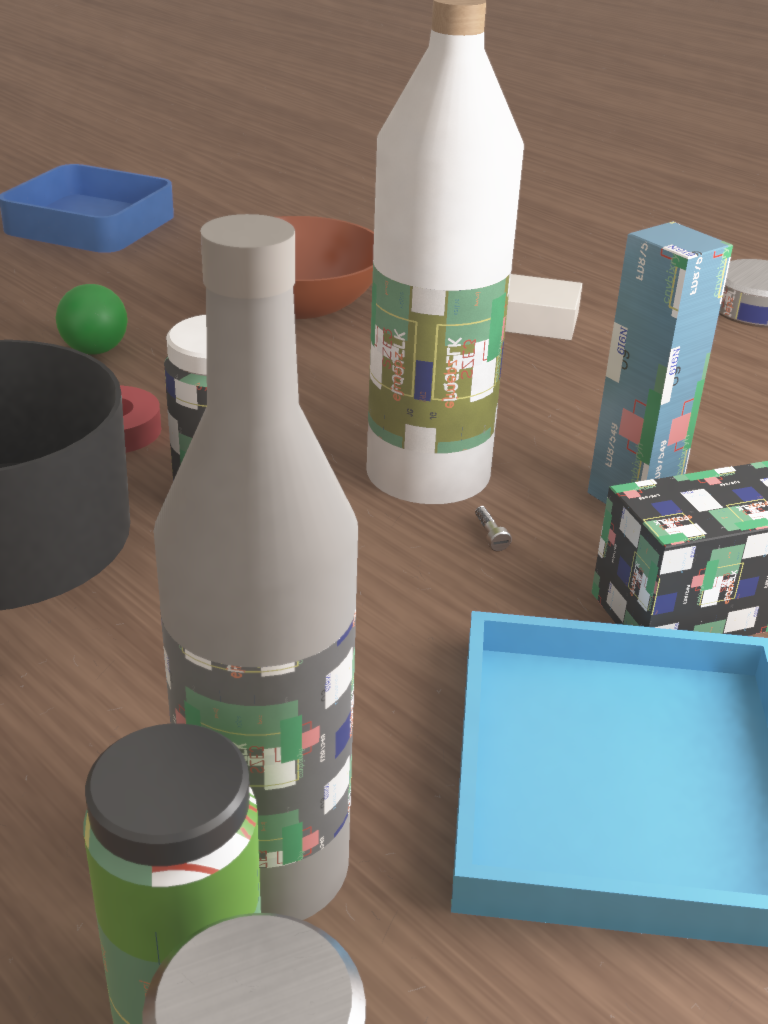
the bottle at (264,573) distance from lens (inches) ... 16
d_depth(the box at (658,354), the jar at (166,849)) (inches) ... 13
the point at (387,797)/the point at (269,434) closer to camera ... point at (269,434)
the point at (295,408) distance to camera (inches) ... 16
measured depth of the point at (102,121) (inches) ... 60
